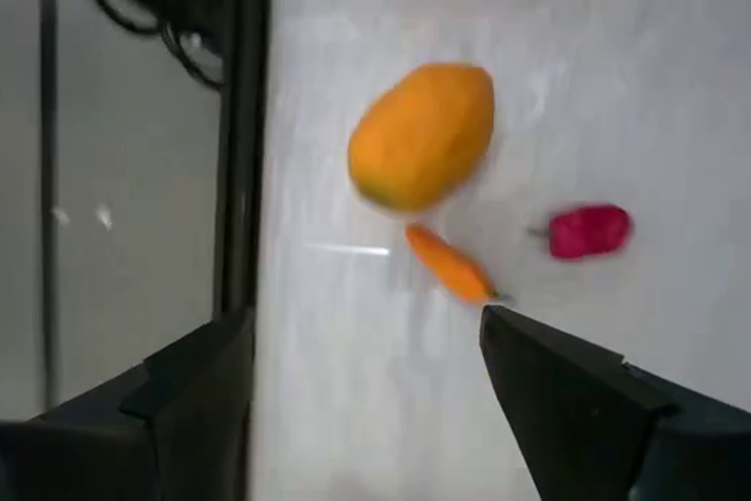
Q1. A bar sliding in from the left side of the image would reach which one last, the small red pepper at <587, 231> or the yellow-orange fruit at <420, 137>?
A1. the small red pepper

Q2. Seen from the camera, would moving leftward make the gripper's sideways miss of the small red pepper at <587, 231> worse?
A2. yes

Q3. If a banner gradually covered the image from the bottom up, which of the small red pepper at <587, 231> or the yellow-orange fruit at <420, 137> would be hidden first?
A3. the small red pepper

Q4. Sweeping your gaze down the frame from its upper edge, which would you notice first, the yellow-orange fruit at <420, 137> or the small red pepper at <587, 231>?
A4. the yellow-orange fruit

